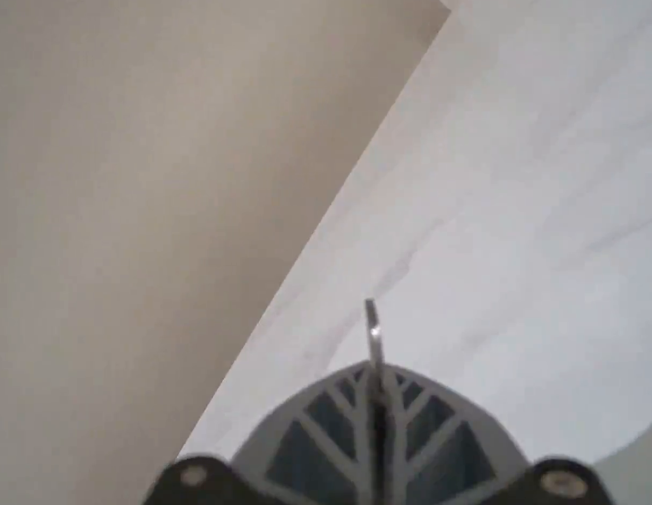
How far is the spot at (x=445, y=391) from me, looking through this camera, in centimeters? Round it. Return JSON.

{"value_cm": 11}

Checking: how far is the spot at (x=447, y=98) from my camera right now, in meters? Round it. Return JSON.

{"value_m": 0.65}

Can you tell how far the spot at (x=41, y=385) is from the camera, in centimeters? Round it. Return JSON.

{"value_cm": 84}

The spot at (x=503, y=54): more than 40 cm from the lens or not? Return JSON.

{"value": true}

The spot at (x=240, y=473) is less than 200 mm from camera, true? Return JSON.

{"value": true}

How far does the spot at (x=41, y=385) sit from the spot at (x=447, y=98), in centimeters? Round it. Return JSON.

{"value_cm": 76}

